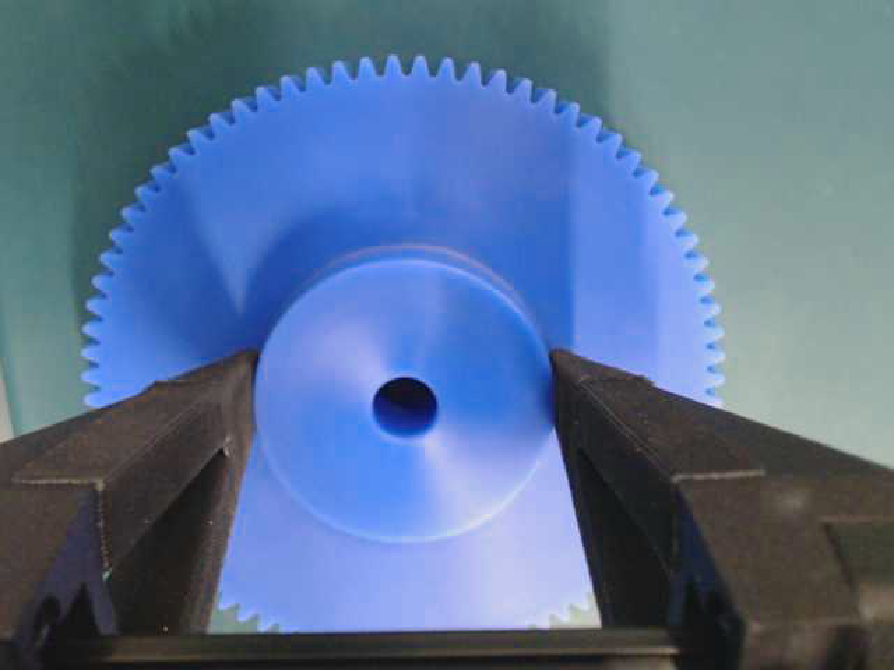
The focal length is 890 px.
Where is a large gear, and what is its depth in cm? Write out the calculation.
Pixel: (419, 473)
Edges: (85, 348), (716, 337)
Size in the image = sqrt((716 - 85)^2 + (348 - 337)^2) = 631 px
True size ≈ 12.0 cm
Distance from the camera = focal length * true size / size in the image = 890 * 12.0 / 631 = 16.9 cm
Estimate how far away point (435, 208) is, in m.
0.162
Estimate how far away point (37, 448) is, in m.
0.110
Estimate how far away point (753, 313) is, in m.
0.186
